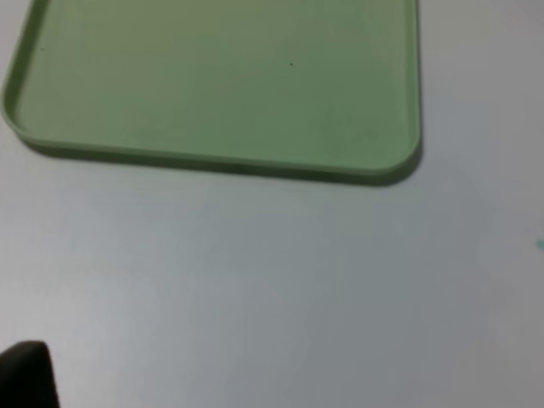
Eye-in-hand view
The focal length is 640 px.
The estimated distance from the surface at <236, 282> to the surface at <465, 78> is 22 centimeters.
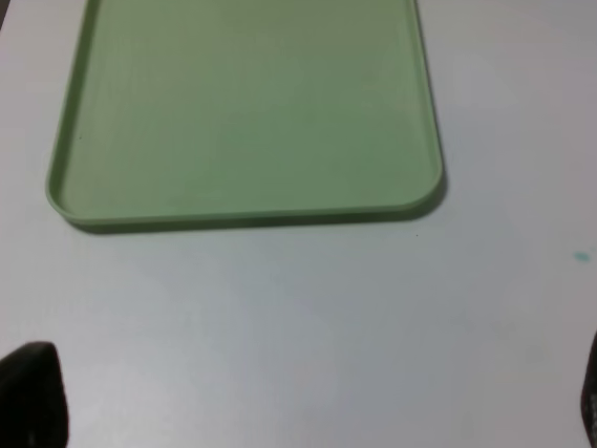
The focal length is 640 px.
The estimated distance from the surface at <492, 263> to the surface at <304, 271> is 12 centimeters.
